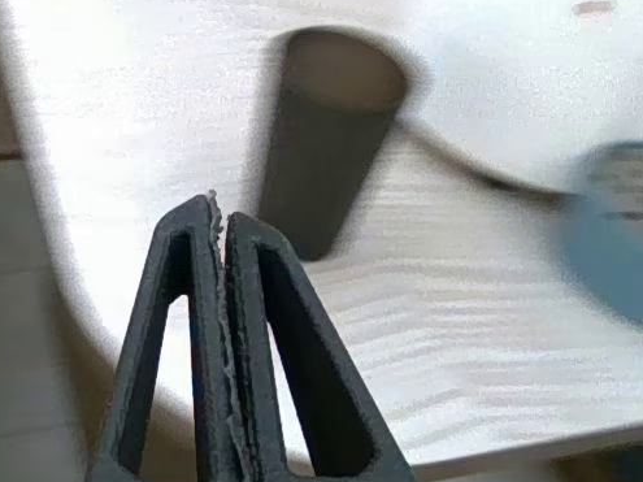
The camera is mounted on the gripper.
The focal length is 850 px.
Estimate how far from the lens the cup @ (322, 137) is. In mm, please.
435

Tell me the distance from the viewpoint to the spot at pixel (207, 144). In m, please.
0.572

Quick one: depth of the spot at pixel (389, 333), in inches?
19.0

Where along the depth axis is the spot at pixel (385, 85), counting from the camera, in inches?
19.0

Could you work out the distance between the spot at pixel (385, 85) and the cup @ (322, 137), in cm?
6.7

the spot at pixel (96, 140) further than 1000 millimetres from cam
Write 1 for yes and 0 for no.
0

